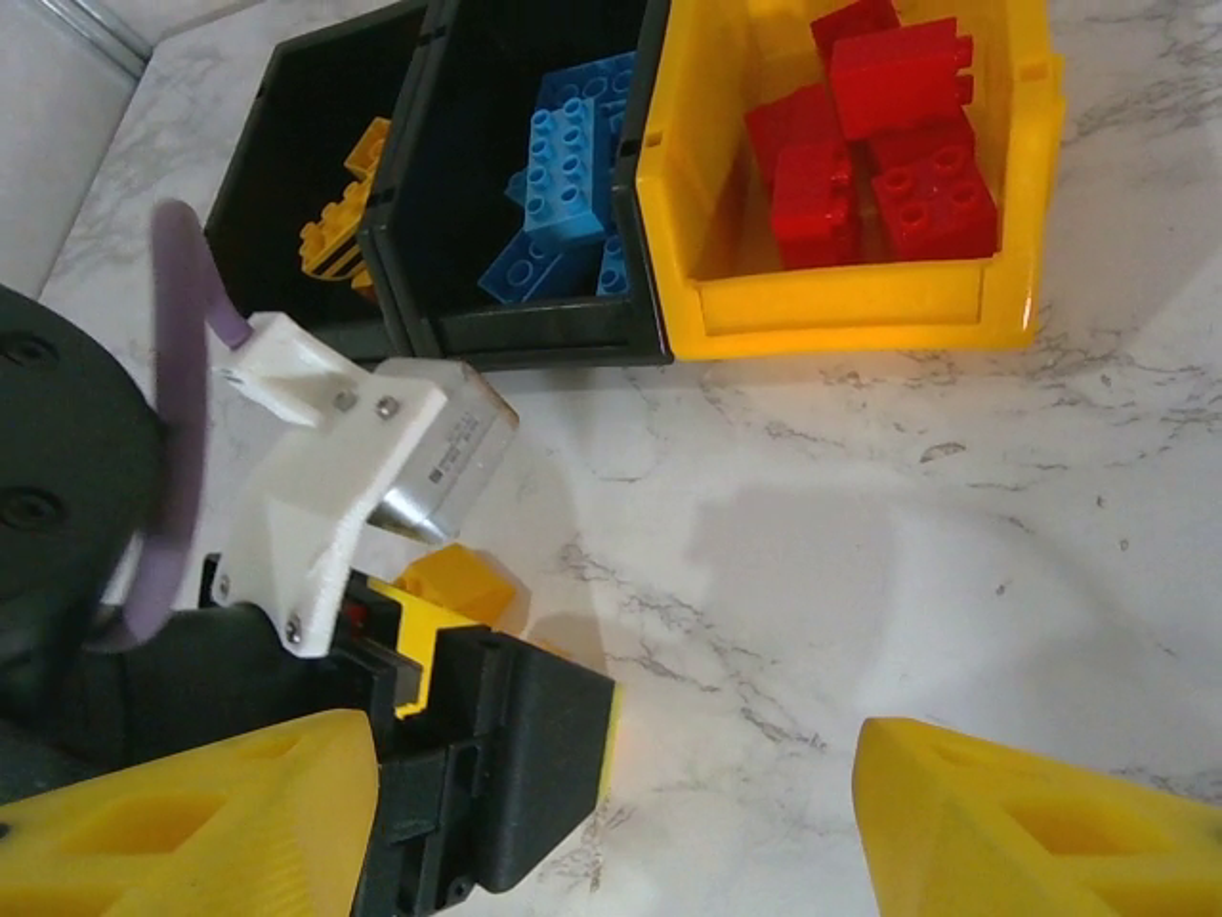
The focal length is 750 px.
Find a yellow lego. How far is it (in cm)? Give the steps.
Pixel: (451, 577)
Opposite edges: (417, 561), (510, 601)
Span in pixels = √((510 - 417)² + (601 - 561)²) = 101 px
Actual span ≈ 4.1 cm
Distance from the camera = focal length × actual span / span in pixels = 750 × 4.1 / 101 = 30.4 cm
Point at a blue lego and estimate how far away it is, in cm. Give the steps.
Pixel: (569, 151)
Opposite edges: (567, 102), (567, 247)
Span in pixels = 247 - 102 = 145 px
Actual span ≈ 6.5 cm
Distance from the camera = focal length × actual span / span in pixels = 750 × 6.5 / 145 = 33.6 cm
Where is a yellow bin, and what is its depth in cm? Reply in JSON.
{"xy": [736, 56], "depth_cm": 30.3}
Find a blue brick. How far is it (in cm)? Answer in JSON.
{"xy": [524, 276], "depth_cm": 34.4}
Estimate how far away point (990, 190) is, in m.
0.249
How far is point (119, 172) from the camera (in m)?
0.627
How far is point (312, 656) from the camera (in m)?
0.167
